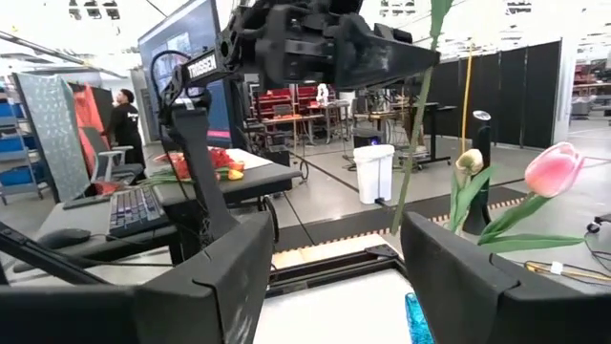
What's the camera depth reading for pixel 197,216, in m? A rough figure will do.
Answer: roughly 0.9 m
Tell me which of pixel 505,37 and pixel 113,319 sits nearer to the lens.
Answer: pixel 113,319
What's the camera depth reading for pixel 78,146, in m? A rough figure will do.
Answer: roughly 3.4 m
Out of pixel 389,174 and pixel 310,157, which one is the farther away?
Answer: pixel 310,157
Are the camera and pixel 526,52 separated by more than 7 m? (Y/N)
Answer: N
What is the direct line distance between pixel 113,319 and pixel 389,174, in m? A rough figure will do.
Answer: roughly 3.7 m
